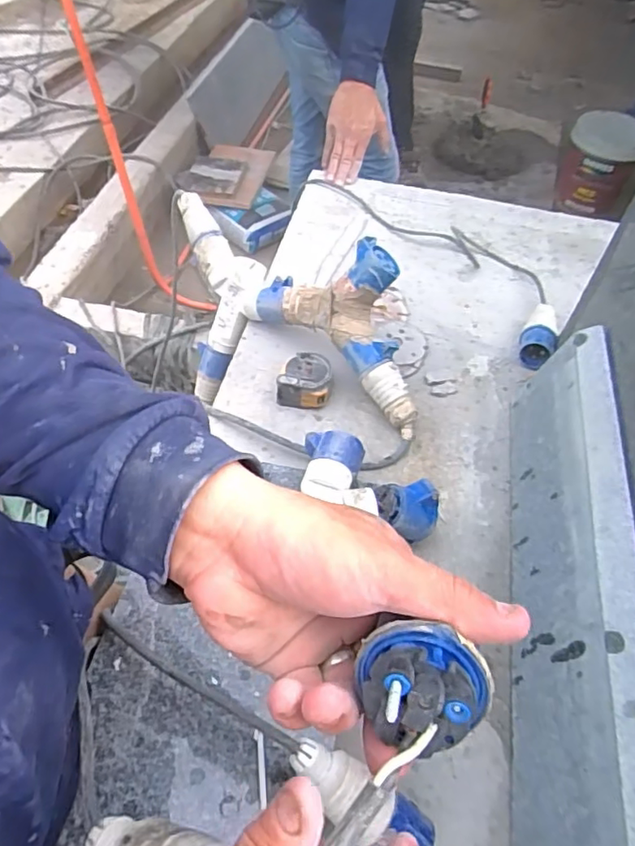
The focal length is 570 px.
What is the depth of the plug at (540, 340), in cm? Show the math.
Endpoints: (552, 307), (523, 366)
True span ~ 9.4 cm
Span in the image = sqrt((552 - 523)**2 + (366 - 307)**2) = 66 px
Distance = focal length * true span / span in the image = 570 * 9.4 / 66 = 81.2 cm
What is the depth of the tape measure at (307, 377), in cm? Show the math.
Endpoints: (304, 352), (304, 409)
True span ~ 7.6 cm
Span in the image = 409 - 352 = 57 px
Distance = focal length * true span / span in the image = 570 * 7.6 / 57 = 76.0 cm
